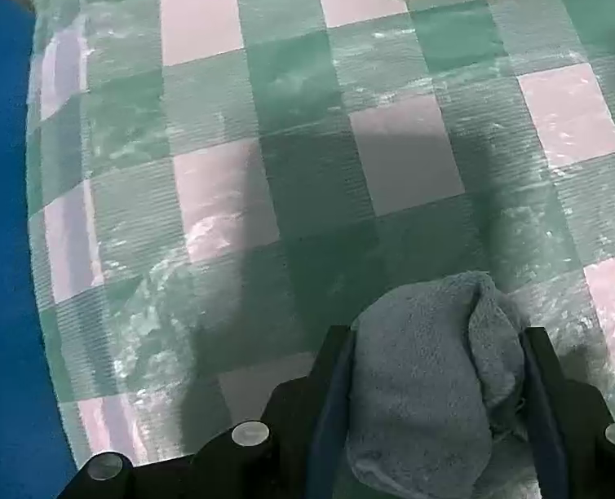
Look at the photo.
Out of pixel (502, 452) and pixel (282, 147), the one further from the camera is pixel (282, 147).
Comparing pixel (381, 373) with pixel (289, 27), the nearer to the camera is pixel (381, 373).
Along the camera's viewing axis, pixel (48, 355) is 16.5 cm out.
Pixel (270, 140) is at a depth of 16.0 cm.
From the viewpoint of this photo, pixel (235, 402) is 14.8 cm away.
